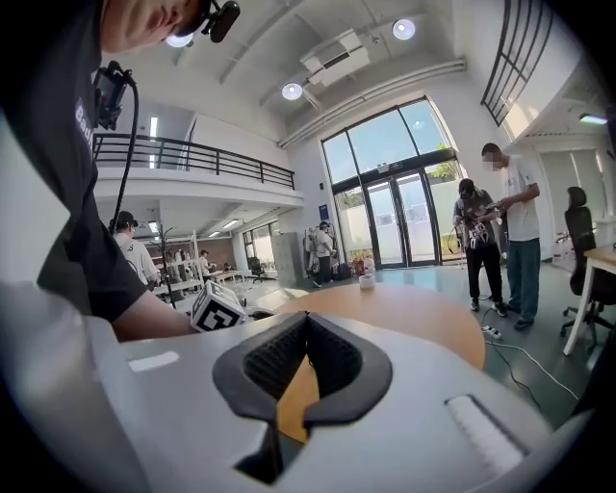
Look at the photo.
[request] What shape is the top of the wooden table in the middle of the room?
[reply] Rounded
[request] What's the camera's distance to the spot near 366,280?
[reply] 95 cm
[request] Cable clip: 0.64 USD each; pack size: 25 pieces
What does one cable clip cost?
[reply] One cable clip costs 0.64 USD.
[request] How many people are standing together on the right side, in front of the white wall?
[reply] Two people are standing together on the right side.
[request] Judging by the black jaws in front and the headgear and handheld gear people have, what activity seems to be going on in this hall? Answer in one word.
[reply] Testing
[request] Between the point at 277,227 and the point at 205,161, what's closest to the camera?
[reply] the point at 205,161
